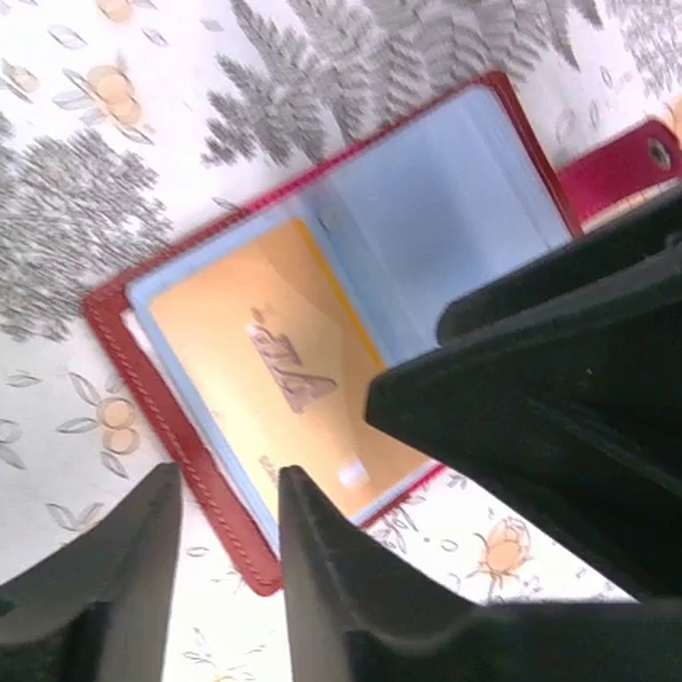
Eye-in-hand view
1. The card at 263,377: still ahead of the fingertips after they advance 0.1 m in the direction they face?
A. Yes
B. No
B
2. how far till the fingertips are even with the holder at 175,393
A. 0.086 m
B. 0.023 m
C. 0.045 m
C
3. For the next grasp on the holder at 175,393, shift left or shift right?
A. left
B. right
A
